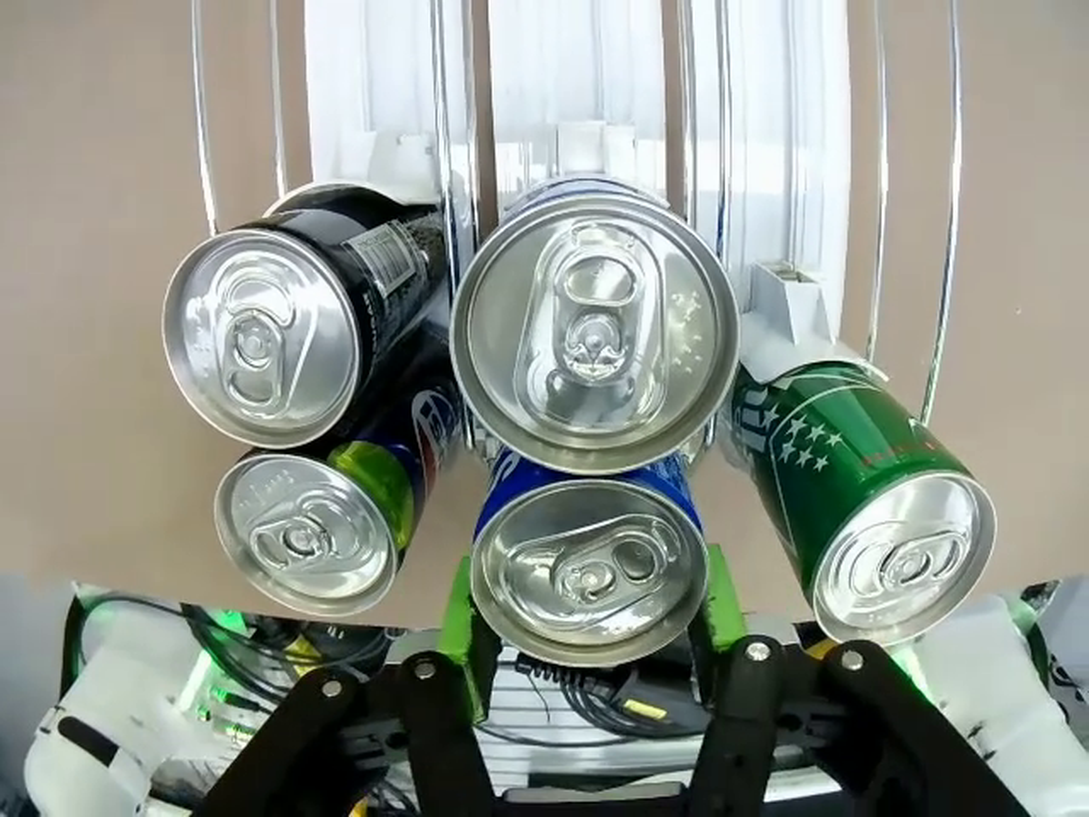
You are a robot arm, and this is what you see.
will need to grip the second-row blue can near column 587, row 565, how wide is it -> Something like 4.9 cm.
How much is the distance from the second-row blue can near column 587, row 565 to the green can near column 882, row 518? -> Looks like 6.6 cm.
